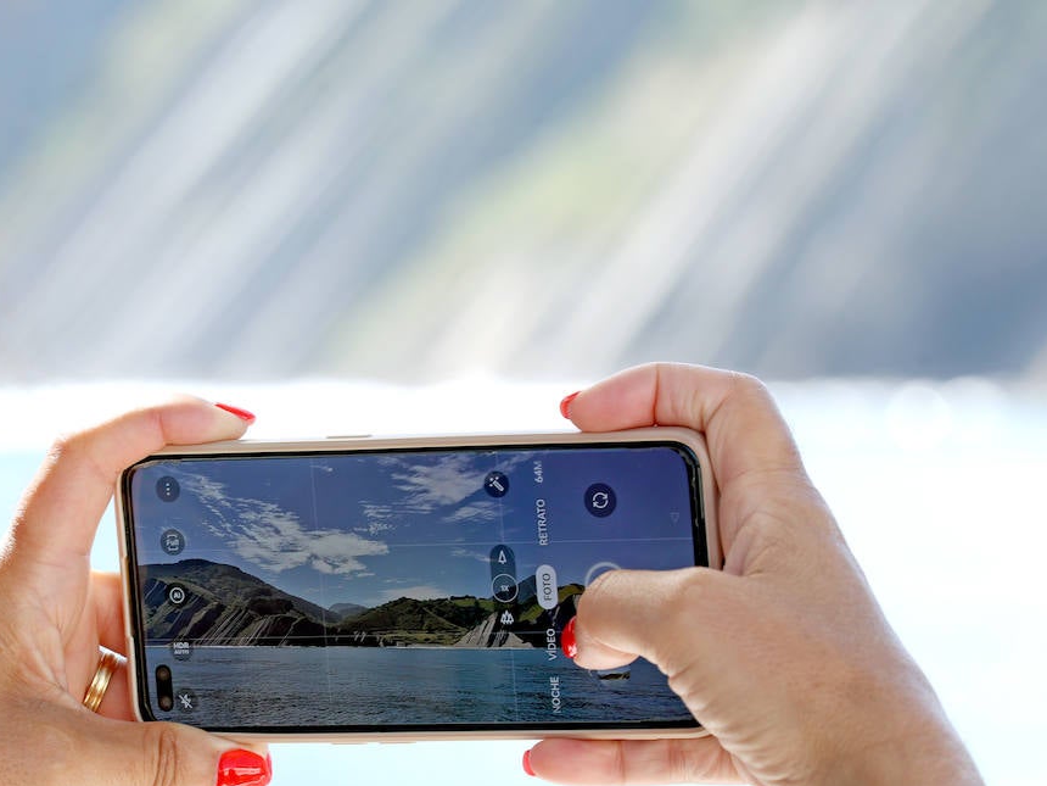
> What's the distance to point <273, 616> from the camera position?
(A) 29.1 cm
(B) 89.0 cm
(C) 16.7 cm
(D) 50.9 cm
D
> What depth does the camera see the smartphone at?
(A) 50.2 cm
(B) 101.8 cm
A
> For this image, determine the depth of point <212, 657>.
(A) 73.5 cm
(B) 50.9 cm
B
